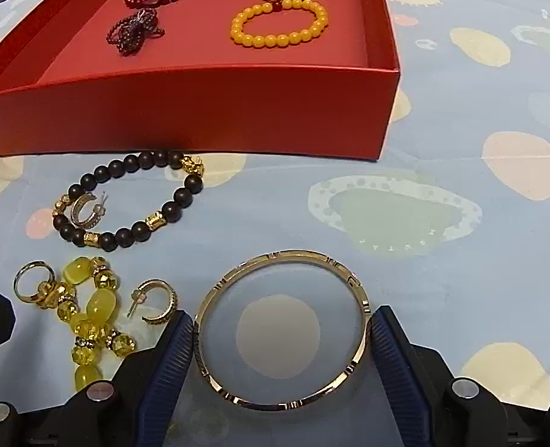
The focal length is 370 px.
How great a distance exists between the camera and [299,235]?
146 mm

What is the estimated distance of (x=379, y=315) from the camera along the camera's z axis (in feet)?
0.370

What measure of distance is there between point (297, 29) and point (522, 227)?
0.590ft

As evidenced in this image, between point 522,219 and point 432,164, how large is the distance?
4.9cm

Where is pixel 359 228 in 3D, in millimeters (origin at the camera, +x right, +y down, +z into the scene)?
(34, 2, 145)

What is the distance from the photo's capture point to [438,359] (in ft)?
0.283

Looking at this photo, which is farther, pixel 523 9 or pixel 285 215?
pixel 523 9

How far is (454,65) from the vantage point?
0.640 feet

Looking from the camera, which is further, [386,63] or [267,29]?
[267,29]

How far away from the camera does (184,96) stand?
13.9cm

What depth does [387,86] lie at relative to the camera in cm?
12.2

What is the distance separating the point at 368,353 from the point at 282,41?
0.587ft

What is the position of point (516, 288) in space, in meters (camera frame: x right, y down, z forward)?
(0.097, 0.026, 0.125)

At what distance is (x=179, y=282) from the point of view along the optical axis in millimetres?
140

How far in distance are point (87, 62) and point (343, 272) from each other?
0.759ft

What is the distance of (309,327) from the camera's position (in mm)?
128

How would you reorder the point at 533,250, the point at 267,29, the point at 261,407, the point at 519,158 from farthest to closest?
1. the point at 267,29
2. the point at 519,158
3. the point at 533,250
4. the point at 261,407

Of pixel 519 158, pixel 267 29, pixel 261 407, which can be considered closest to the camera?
pixel 261 407

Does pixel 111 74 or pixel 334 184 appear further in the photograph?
pixel 334 184

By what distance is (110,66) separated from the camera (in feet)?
0.725

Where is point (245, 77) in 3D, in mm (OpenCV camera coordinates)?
(-11, -53, 128)

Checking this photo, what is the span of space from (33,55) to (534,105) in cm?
34.2

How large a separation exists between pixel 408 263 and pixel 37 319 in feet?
0.519
